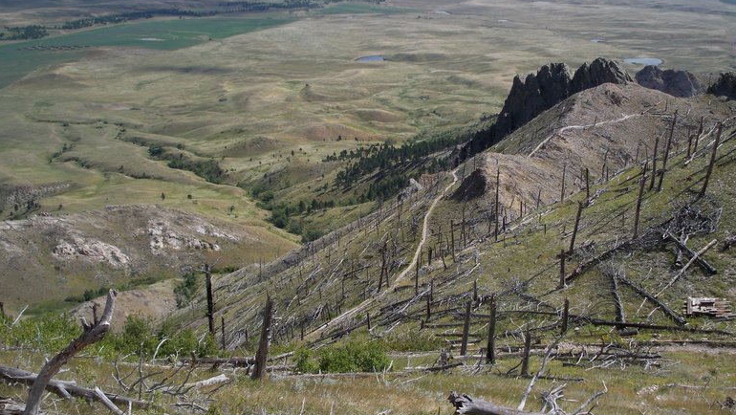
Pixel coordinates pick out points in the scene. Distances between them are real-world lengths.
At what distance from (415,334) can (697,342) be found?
17.3 metres

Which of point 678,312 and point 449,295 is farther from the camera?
point 449,295

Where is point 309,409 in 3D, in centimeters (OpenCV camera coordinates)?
(-159, 548, 1714)

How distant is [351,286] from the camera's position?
64546 mm

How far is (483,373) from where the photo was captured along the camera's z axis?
30033mm

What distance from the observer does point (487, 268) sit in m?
52.0

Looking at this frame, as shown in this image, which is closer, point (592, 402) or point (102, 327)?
point (102, 327)

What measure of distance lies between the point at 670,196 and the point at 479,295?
19.4m

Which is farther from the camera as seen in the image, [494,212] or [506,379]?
[494,212]

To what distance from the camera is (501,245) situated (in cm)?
5706

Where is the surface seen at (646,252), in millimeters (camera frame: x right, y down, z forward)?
(20144, 3285, 45643)

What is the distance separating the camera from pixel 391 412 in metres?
18.1

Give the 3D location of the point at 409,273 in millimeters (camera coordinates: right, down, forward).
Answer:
(4066, 6402, 61747)

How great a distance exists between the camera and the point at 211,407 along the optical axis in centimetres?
1413

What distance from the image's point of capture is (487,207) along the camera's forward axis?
2775 inches

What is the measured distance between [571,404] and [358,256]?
166 feet

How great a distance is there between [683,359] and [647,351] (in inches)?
70.9

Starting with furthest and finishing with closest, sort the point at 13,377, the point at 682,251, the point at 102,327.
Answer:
the point at 682,251, the point at 13,377, the point at 102,327

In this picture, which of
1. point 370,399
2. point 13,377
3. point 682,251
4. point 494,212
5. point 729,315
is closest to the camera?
point 13,377

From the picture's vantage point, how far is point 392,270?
64.3 meters

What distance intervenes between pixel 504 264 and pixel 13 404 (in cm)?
4401

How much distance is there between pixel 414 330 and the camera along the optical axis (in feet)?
147

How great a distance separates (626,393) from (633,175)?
46.4 m
